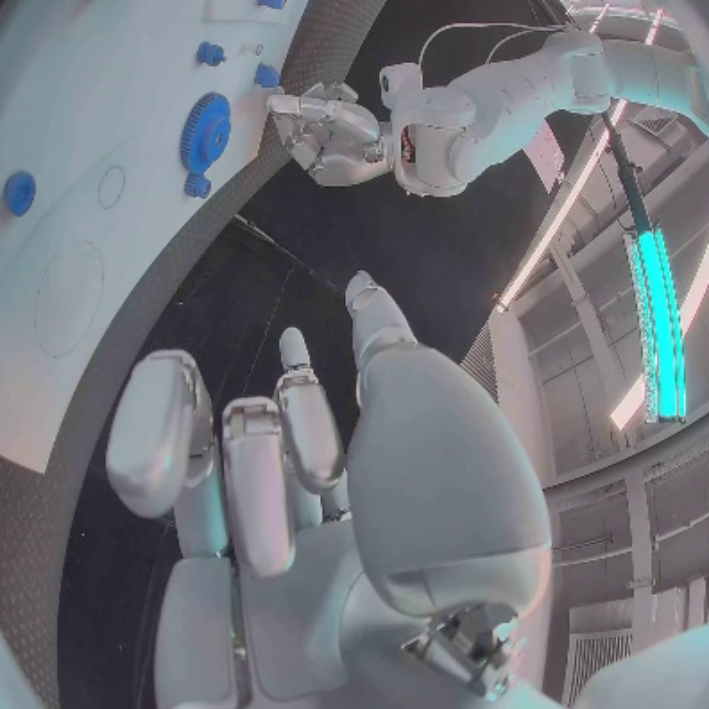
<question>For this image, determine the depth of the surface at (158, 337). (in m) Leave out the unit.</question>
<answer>0.619</answer>
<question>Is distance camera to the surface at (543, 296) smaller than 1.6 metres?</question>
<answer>No</answer>
